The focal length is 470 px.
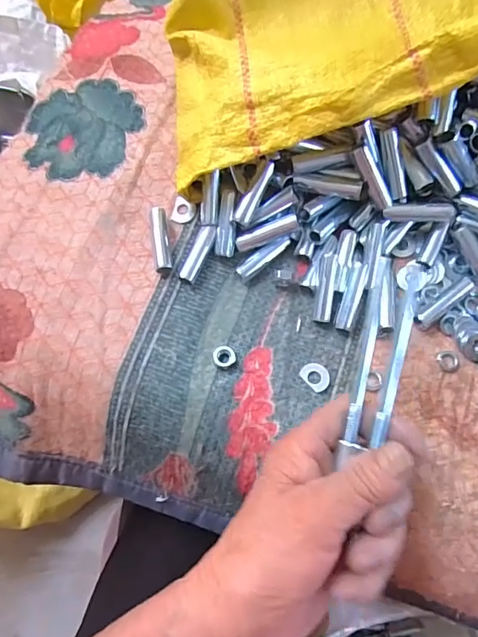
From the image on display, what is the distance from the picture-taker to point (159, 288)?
0.981 ft

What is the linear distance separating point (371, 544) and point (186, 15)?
323 mm

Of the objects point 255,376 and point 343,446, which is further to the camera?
point 255,376

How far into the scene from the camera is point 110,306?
11.49 inches

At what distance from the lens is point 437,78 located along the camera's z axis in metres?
0.24

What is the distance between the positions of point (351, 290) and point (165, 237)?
0.12 m

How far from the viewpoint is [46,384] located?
0.955ft

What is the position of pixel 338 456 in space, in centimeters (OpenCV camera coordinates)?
(5.1, 7.1, 23.8)

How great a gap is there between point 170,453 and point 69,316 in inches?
4.20

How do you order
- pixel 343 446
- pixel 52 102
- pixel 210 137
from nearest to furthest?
pixel 343 446 → pixel 210 137 → pixel 52 102

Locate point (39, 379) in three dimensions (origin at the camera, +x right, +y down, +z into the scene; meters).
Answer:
(-0.124, 0.038, 0.290)

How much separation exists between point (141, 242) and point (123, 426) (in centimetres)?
11.9

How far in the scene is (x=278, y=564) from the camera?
196 millimetres

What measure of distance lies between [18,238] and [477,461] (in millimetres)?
318

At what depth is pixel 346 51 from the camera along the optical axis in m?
0.26

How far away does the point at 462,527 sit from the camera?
26.5 centimetres

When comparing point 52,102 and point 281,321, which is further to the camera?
point 52,102

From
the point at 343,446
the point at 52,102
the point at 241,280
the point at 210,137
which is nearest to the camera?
the point at 343,446

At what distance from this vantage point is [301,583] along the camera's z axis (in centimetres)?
19.5

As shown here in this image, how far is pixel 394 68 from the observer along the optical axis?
9.32 inches

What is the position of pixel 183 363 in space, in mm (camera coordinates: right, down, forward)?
(-34, 27, 287)

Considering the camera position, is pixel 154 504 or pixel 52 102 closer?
pixel 154 504

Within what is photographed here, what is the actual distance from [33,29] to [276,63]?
0.39 metres
